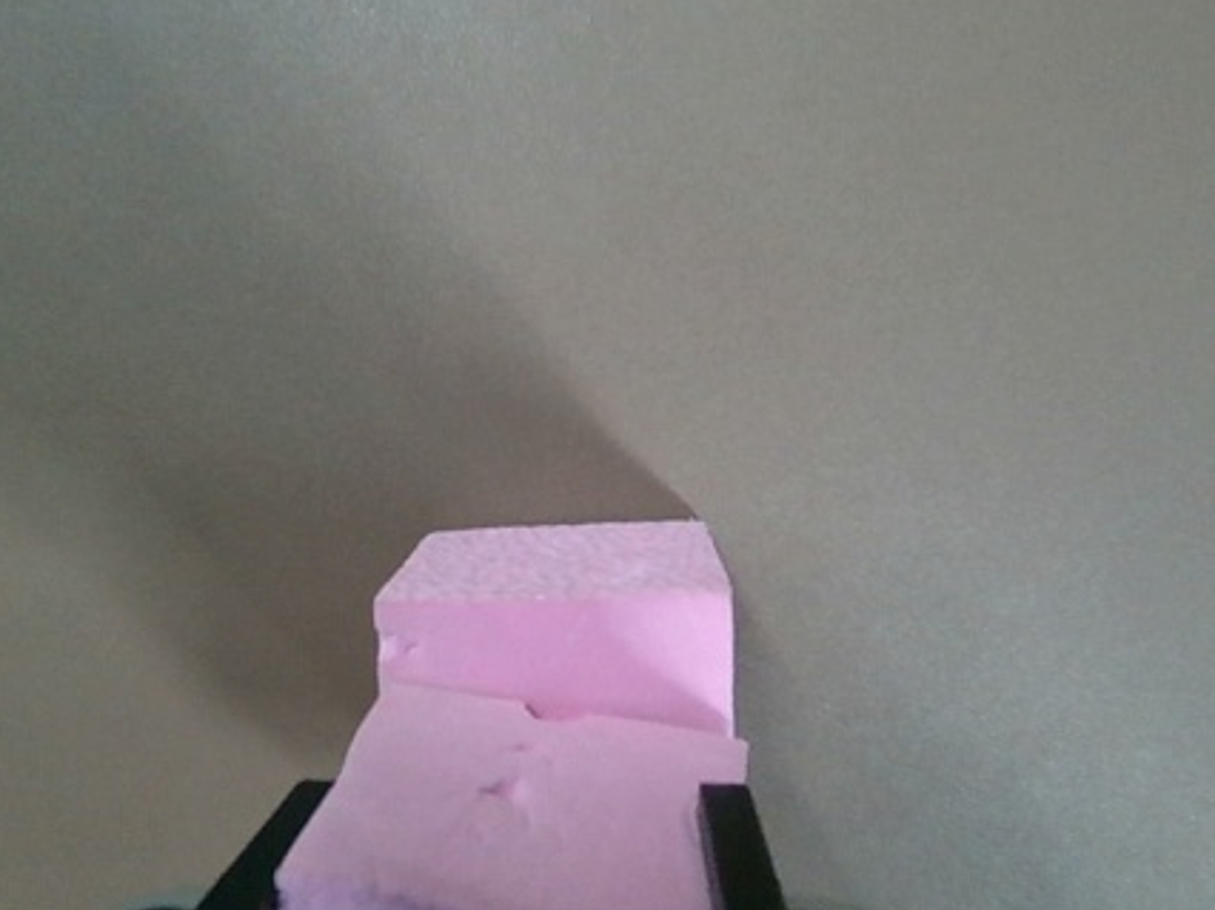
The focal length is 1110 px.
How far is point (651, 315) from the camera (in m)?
0.237
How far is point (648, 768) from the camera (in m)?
0.168
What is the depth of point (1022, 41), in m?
0.229
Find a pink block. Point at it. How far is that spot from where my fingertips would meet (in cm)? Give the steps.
Where the fingertips would meet: pixel (518, 875), depth ≈ 16.4 cm
Pink block: pixel (557, 617), depth ≈ 18.5 cm
Forward = object depth - fingertip depth = 18.5 - 16.4 = 2.1 cm
Right of the fingertips ≈ 0.5 cm
Down from the fingertips ≈ -3.5 cm
Straight-line distance = sqrt(forward^2 + right^2 + down^2) = sqrt(2.1^2 + 0.5^2 + (-3.5)^2) = 4.1 cm
